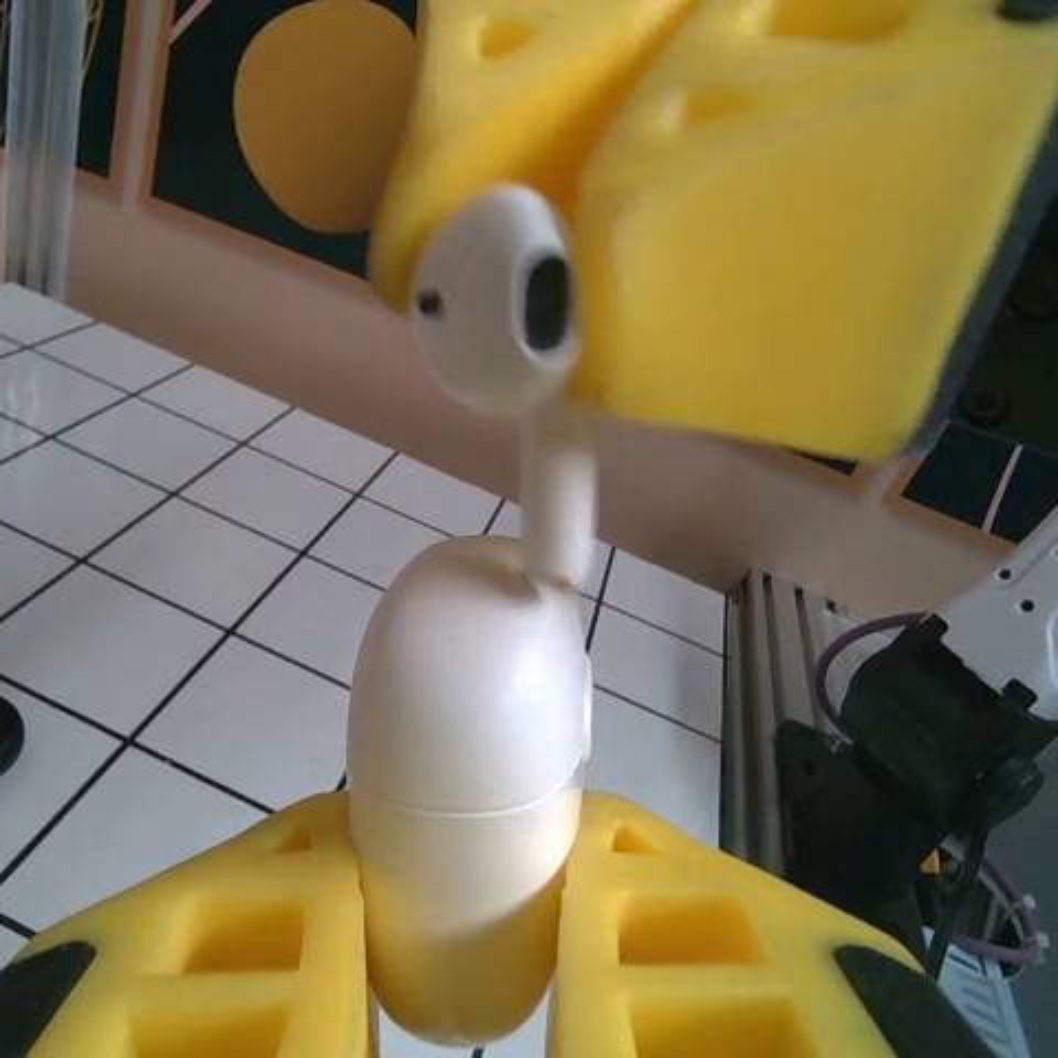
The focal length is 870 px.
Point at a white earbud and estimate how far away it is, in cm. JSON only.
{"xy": [492, 292], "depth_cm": 5.7}
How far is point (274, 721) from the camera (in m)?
0.456
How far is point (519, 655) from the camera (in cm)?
7.3
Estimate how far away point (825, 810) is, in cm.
48.0
